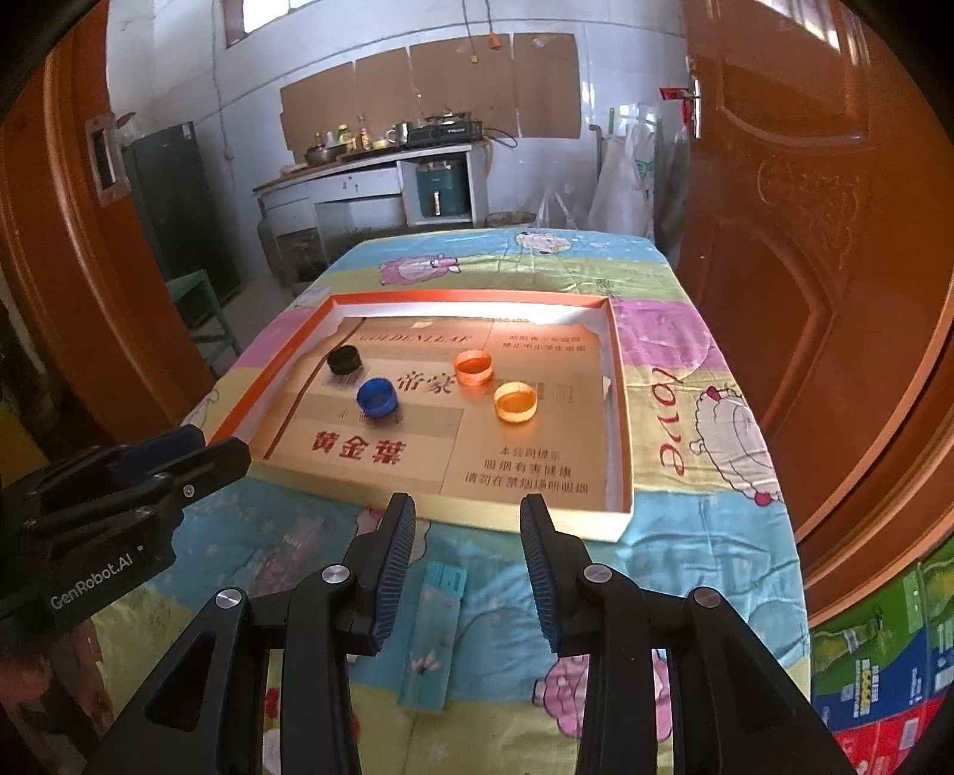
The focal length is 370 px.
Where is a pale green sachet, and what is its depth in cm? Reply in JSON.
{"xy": [433, 632], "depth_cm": 15.7}
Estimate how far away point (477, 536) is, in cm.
20.2
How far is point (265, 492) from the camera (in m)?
0.24
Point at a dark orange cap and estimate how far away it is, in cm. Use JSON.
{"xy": [473, 367], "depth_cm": 29.4}
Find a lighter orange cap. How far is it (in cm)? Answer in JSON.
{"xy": [515, 402], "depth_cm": 26.1}
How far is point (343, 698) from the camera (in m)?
0.05
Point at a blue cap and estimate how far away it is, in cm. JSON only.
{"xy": [376, 396], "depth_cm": 27.3}
